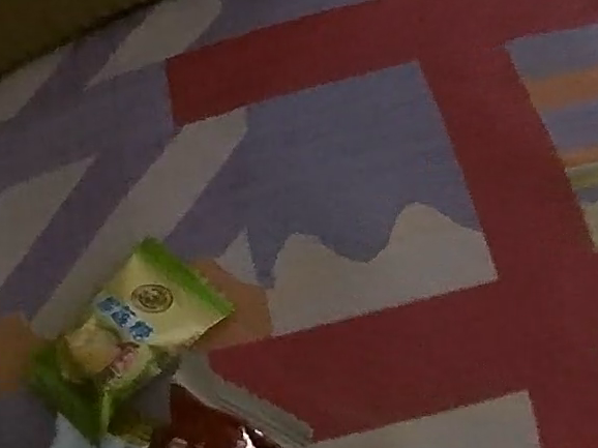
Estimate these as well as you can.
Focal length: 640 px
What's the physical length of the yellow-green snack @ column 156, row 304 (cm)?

4.6 centimetres

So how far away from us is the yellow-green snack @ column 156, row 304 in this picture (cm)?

14.6 centimetres

